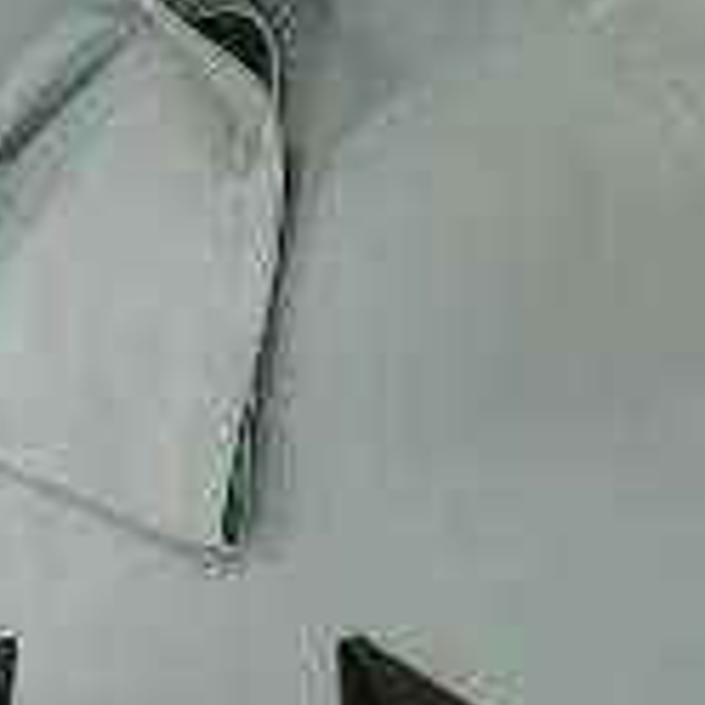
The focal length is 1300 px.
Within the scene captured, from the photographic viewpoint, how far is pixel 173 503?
1.207ft

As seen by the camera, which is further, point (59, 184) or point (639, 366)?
point (59, 184)

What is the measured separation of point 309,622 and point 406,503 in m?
0.045

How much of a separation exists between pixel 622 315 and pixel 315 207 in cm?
8.8

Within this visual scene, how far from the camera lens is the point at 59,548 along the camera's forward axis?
1.309 ft

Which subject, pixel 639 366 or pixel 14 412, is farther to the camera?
pixel 14 412

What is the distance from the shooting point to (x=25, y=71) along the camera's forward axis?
0.398 meters

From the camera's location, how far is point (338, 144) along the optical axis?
1.090 ft

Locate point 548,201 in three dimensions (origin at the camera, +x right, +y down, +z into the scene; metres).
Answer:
(0.042, -0.033, 0.298)

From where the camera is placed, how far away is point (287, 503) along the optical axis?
0.344m

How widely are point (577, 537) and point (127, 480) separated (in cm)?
14.4

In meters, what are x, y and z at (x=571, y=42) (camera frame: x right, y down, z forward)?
(0.046, -0.066, 0.294)

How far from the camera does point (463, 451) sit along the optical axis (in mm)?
311

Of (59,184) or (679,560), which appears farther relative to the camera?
(59,184)

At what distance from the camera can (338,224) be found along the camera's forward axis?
1.092 feet

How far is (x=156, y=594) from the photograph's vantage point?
37.3cm

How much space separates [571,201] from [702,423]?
2.19 inches

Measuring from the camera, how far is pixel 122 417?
15.01 inches

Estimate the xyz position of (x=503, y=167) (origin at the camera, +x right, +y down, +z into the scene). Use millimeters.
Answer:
(33, -42, 305)

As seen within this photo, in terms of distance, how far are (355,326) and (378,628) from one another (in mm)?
76

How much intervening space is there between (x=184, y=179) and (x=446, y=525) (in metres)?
0.124
